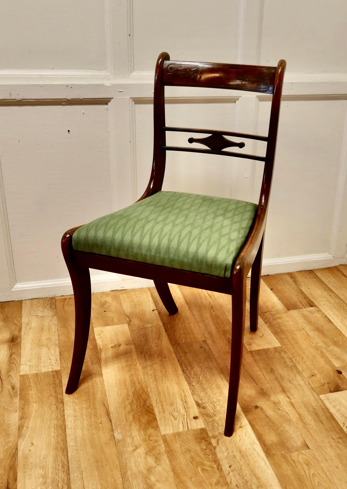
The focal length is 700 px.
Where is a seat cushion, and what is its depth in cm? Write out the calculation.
Location: (172, 233)
Opposite edges: (72, 236), (248, 230)
Span in the image = √((248 - 72)² + (236 - 230)²) = 176 px
Real span ≈ 43.4 cm
Depth = focal length · real span / span in the image = 700 · 43.4 / 176 = 172.6 cm
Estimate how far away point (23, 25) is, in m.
2.055
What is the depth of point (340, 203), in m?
2.519
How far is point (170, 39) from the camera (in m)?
2.153
